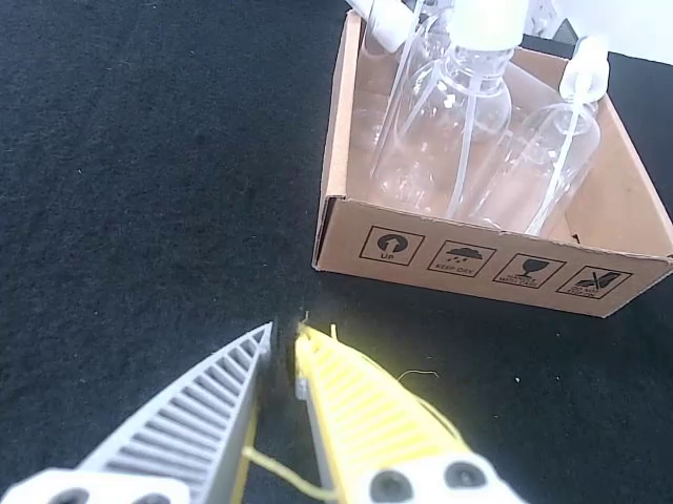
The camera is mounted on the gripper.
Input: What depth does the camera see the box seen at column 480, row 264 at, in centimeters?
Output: 21.1 cm
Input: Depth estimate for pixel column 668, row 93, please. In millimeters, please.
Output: 386 mm
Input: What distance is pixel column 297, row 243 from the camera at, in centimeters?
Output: 23.5 cm
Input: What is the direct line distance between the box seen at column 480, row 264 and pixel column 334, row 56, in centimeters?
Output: 19.2 cm
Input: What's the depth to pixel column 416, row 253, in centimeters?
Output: 20.8 cm
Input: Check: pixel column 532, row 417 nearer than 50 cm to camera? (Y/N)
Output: Y
